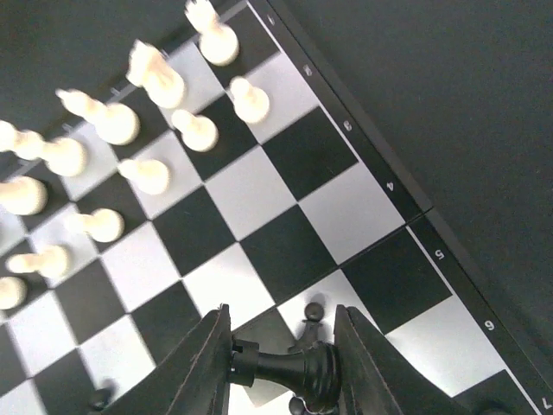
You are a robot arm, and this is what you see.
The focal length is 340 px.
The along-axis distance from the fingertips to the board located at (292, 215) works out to 5.9 centimeters.
